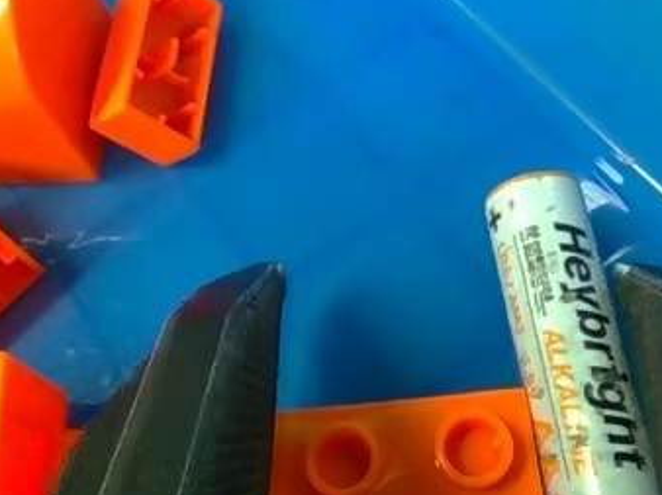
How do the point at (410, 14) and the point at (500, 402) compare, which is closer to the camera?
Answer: The point at (500, 402) is in front.
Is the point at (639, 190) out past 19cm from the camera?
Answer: no
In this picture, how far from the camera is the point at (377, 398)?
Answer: 10.8cm, roughly.
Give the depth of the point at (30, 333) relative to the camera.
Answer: The depth is 12.0cm.
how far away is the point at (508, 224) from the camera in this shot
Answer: Looks like 11.1cm.
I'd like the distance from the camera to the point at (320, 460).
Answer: Estimated at 9.6cm.
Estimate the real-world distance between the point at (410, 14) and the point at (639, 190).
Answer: Somewhere around 5.2cm.
